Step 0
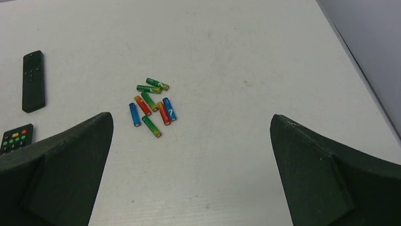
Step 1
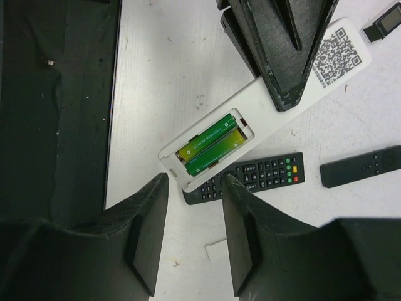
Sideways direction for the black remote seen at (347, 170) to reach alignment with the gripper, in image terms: left.
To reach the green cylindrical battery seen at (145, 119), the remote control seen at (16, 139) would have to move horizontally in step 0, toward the right.
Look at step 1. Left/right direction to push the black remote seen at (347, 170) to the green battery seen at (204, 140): left.
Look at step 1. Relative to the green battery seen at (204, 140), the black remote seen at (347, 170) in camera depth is farther.
